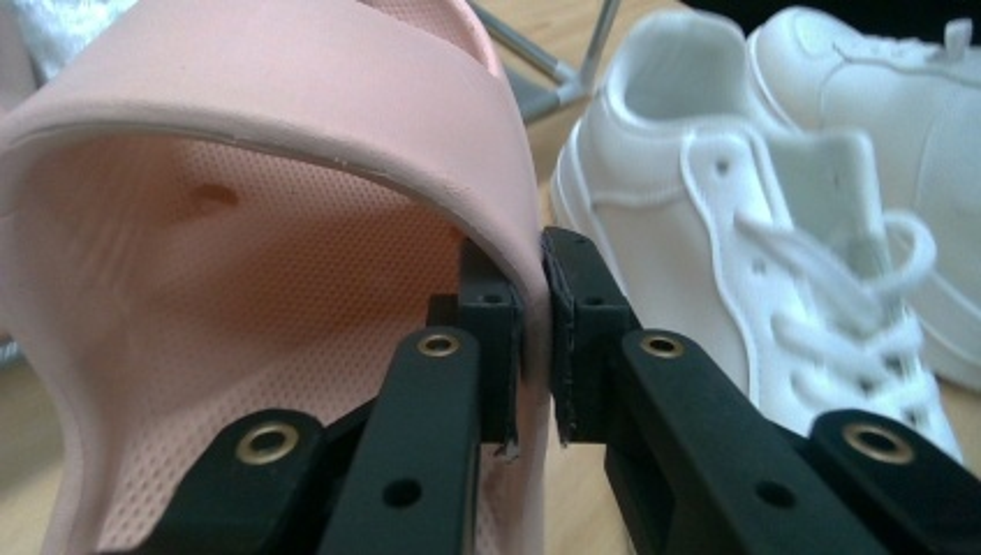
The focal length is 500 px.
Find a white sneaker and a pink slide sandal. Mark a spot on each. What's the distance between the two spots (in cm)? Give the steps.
White sneaker: pixel (727, 211), depth ≈ 14.1 cm
Pink slide sandal: pixel (290, 142), depth ≈ 7.2 cm
Offset across the image ≈ 9.6 cm
Depth offset = 14.1 − 7.2 = 6.9 cm
Distance = √(offset across the image² + depth offset²) = √(9.6² + 6.9²) = 11.8 cm
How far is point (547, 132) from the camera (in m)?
0.30
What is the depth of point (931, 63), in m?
0.24
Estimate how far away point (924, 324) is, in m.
0.23
